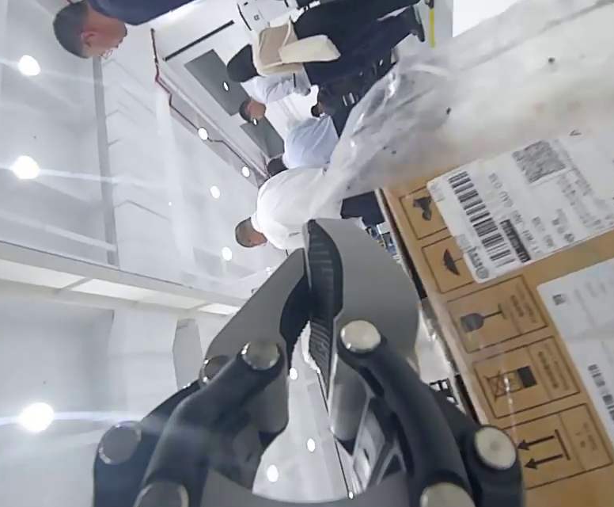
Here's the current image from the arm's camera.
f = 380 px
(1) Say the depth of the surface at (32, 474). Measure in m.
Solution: Looks like 3.127m.
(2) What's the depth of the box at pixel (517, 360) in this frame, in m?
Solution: I'd estimate 0.210m.
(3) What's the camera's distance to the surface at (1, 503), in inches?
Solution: 113.4in.
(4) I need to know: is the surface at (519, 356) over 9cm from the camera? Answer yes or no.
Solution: yes
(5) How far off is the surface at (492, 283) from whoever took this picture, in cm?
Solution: Estimated at 22.3cm.
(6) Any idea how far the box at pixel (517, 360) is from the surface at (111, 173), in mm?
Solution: Straight line: 5275mm.
